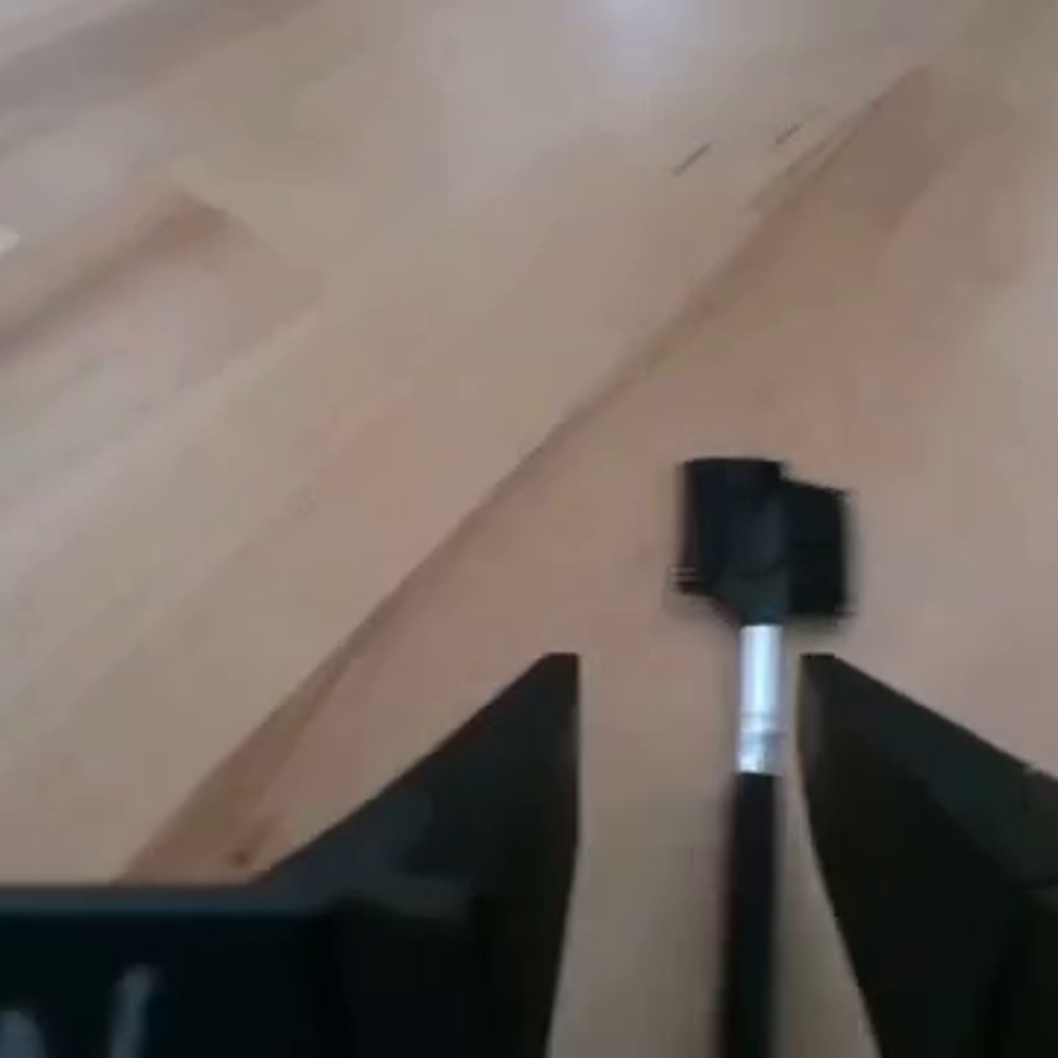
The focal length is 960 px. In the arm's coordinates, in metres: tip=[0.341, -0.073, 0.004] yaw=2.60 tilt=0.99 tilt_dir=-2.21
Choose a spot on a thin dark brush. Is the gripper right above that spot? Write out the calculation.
Thin dark brush: at (747, 771)
Going straight down, the gripper lands at: (671, 751)
Error right in the picture ≈ 0.010 m
Error up in the picture ≈ -0.003 m
Picture right, in the arm's axes = (cos(yaw), sin(yaw)) = (cos(2.60), sin(2.60)) = (-0.857, 0.516)
Picture up, in the arm's axes = (-sin(yaw), cos(yaw)) = (-0.516, -0.857)
Move = error right × picture right + error up × picture up = 0.010 × (-0.857, 0.516) + (-0.003) × (-0.516, -0.857) = (-0.007, 0.008) m
Goal = tip + move = (0.341, -0.073) + (-0.007, 0.008) = (0.334, -0.065) m
Distance to move = √((-0.007)² + 0.008²) = 0.011 m
Lined up (within 0.02 m)? 0.011 < 0.02, so yes
